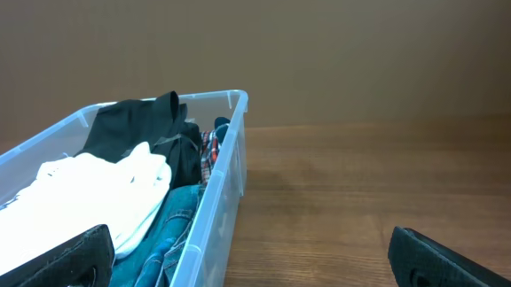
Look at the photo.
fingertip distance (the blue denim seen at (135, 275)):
157mm
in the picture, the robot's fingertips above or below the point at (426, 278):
above
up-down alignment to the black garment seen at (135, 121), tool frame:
down: 84mm
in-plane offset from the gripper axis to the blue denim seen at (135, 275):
left: 89mm and down: 107mm
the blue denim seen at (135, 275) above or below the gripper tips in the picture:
below
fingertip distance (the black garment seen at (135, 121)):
369mm
